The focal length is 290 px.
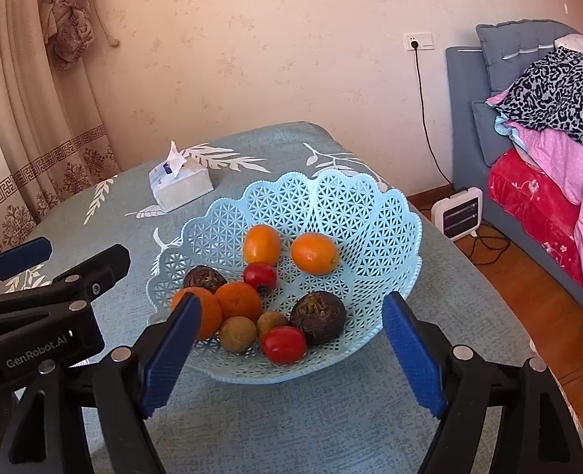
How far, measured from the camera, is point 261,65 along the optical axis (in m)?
1.033

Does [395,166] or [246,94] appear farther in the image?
[395,166]

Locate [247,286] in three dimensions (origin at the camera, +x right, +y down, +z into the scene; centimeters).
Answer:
(-3.4, 3.8, 21.6)

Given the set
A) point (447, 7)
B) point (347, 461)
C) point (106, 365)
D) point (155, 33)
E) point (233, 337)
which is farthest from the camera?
point (447, 7)

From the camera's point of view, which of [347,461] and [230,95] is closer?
[347,461]

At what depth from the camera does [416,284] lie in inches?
8.07

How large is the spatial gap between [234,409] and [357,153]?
1311 millimetres

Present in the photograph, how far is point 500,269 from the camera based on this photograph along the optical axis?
1.004m

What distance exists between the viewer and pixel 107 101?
966mm

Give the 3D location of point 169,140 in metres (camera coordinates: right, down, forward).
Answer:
(-0.543, -0.423, 1.129)

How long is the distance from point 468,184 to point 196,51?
4.899 feet

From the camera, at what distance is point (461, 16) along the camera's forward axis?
0.964 metres

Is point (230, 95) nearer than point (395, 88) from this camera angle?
Yes

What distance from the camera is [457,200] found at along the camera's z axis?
43.41 inches

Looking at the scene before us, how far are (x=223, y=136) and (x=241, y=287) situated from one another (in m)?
1.098

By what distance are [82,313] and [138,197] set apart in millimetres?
499

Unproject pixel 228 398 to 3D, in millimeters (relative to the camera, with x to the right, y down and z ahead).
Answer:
(-43, 112, 171)

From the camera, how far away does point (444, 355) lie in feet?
0.238

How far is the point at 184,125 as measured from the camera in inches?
43.65

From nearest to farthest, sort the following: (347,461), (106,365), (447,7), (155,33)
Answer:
1. (106,365)
2. (347,461)
3. (155,33)
4. (447,7)

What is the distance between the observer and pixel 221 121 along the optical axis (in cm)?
113.1

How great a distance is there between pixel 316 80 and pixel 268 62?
22.4 cm

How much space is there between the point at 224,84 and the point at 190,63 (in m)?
0.180
